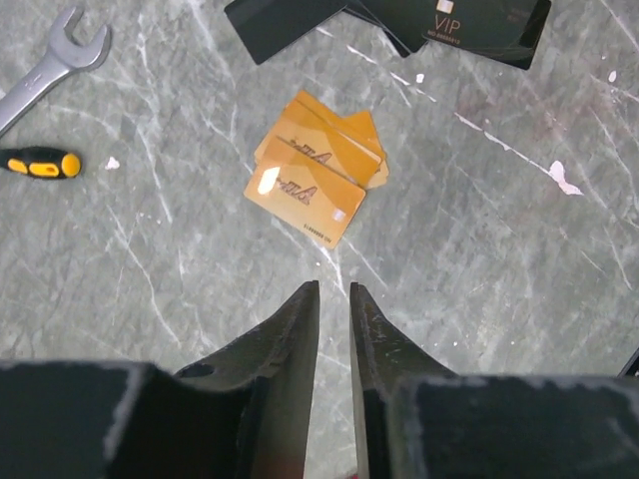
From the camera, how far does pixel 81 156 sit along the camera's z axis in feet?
1.228

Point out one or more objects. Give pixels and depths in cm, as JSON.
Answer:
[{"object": "small screwdriver", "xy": [29, 162], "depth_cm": 35.5}, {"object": "wrench", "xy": [8, 101], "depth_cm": 37.6}]

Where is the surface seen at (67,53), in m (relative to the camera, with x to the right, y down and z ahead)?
(-0.204, -0.151, 0.364)

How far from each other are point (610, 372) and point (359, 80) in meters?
0.301

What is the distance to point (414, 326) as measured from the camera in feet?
1.112

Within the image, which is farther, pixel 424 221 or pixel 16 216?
pixel 16 216

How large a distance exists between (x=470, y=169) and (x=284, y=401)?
29.0 cm

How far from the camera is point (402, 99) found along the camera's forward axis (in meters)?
0.330

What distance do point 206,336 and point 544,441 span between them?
0.361 meters

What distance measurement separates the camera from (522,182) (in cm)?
31.9

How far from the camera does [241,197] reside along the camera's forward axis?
0.355 metres

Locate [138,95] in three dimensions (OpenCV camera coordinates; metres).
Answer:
(-0.147, -0.118, 0.364)

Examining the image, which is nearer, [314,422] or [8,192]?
[314,422]

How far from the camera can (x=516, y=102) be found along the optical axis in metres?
0.317

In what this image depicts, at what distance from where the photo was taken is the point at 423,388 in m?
0.032

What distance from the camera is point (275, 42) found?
1.122 feet

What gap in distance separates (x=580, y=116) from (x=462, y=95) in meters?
0.090

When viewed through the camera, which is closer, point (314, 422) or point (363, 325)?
point (363, 325)
